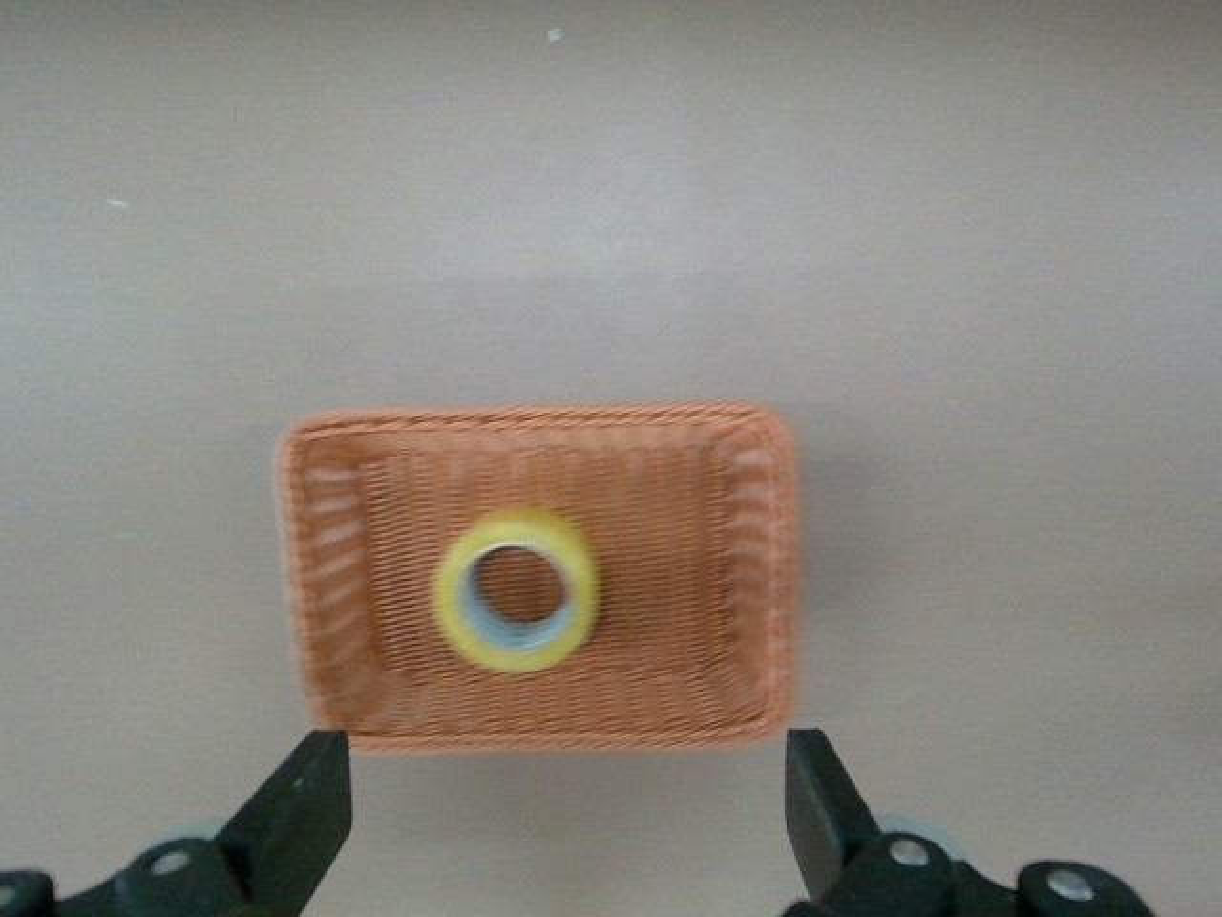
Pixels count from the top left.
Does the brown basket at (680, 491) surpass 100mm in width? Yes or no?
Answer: yes
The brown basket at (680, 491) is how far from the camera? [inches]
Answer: 21.6
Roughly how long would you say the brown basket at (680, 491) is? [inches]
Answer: 12.9
